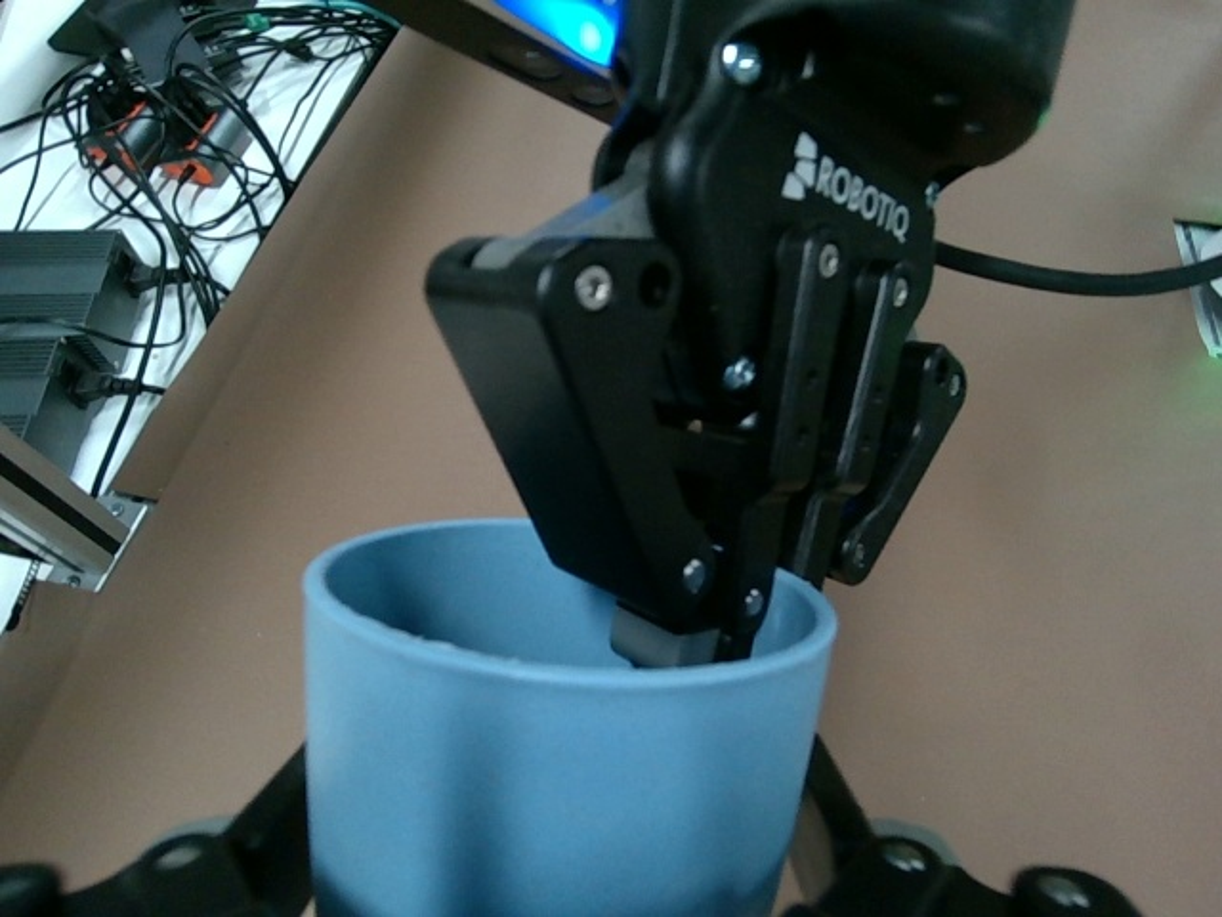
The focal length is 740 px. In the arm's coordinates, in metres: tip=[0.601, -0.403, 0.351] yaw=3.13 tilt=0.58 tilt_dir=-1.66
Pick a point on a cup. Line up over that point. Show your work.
Cup: pixel (556, 767)
Spot straight below the gripper: (570, 746)
Offset right in the picture ≈ -0.001 m
Offset up in the picture ≈ -0.012 m
Picture right, in the arm's axes = (cos(yaw), sin(yaw)) = (cos(3.13), sin(3.13)) = (-1.000, 0.012)
Picture up, in the arm's axes = (-sin(yaw), cos(yaw)) = (-0.012, -1.000)
Move = offset right × picture right + offset up × picture up = -0.001 × (-1.000, 0.012) + (-0.012) × (-0.012, -1.000) = (0.001, 0.012) m
Target = tip + move = (0.601, -0.403) + (0.001, 0.012) = (0.602, -0.391) m
Length of the move = √(0.001² + 0.012²) = 0.012 m
Lined up before moving (within 0.02 m)? 0.012 < 0.02, so yes
